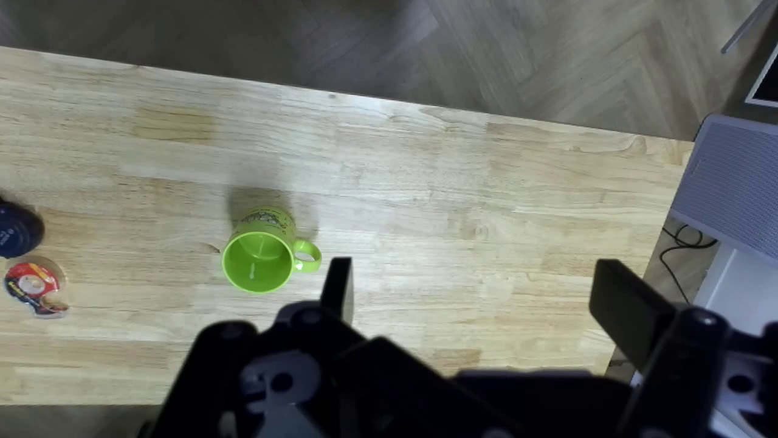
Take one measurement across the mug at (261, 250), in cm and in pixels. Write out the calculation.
True span ~ 9.4 cm
Opposite edges: (239, 223), (287, 280)
Span in the image = sqrt((287 - 239)**2 + (280 - 223)**2) = 75 px
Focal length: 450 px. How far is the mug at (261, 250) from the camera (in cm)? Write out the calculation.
Depth = focal length * true span / span in the image = 450 * 9.4 / 75 = 56.4 cm
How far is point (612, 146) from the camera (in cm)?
66.8
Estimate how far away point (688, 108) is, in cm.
141.7
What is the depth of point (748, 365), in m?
0.111
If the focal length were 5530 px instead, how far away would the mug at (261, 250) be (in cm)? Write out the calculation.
Depth = focal length * true span / span in the image = 5530 * 9.4 / 75 = 693.1 cm
